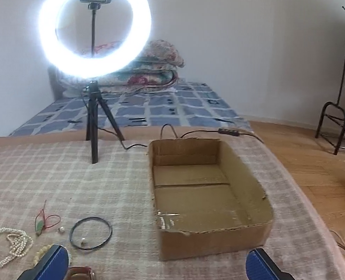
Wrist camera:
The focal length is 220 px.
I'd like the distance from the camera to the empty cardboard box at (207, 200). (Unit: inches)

Roughly 15 inches from the viewpoint.

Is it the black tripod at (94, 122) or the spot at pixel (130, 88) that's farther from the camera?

Looks like the spot at pixel (130, 88).

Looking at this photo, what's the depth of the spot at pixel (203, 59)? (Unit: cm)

Maybe 166 centimeters.

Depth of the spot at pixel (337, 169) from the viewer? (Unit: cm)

Somewhere near 122 centimeters.

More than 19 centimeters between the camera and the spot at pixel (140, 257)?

yes

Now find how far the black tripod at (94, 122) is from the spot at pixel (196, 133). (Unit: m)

I get 0.31 meters.

